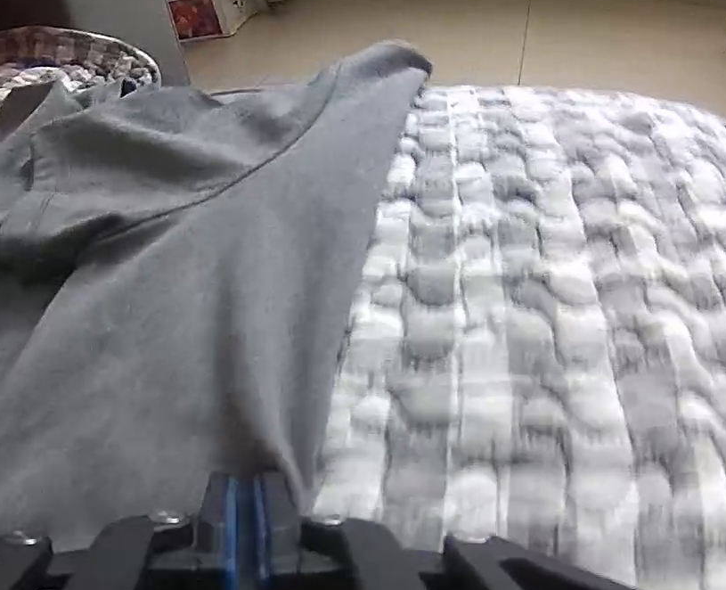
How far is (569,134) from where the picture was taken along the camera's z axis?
0.967ft

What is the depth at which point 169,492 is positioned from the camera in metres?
0.162

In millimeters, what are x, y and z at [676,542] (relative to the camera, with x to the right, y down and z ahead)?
(80, 59, 143)

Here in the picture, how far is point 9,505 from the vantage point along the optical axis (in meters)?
0.163

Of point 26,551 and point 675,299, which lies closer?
point 26,551

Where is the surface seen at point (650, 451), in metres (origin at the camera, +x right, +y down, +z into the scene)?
(0.080, 0.040, 0.165)

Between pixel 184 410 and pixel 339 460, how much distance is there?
4.7cm

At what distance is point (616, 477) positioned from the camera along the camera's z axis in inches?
6.32

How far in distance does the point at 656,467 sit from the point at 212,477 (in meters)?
0.115

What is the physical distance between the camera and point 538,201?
0.258m

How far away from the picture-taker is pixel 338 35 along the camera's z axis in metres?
1.705

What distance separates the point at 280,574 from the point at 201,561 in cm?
1.2

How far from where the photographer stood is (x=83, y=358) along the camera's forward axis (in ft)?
0.667

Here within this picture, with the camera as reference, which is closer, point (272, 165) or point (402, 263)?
point (402, 263)

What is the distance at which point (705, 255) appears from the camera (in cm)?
22.3

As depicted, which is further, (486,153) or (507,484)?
(486,153)

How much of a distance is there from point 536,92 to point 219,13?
1.679 meters
